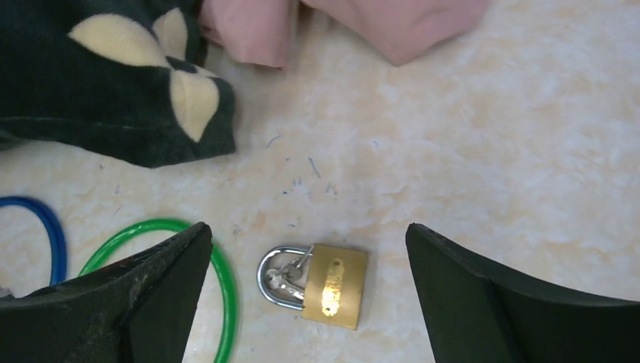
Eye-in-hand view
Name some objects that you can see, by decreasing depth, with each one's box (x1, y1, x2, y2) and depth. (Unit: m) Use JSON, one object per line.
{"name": "blue ring", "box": [0, 196, 67, 285], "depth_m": 0.361}
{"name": "green ring", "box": [78, 219, 238, 363], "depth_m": 0.313}
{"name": "pink cloth", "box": [200, 0, 488, 67], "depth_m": 0.300}
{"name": "brass padlock", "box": [257, 244, 368, 330], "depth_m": 0.283}
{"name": "dark green patterned cloth", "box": [0, 0, 235, 167], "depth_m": 0.251}

